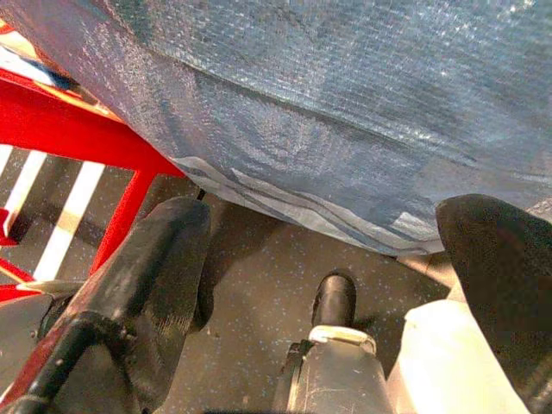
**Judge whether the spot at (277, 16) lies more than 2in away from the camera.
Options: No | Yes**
Yes

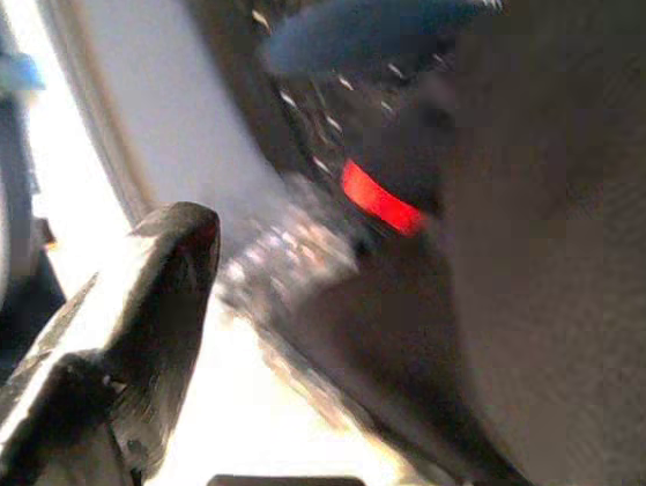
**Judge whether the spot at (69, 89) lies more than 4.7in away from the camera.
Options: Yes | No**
Yes

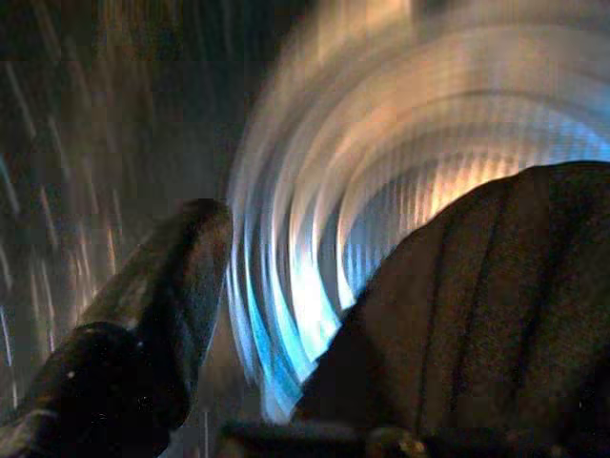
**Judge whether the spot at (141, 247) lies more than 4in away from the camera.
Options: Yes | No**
No

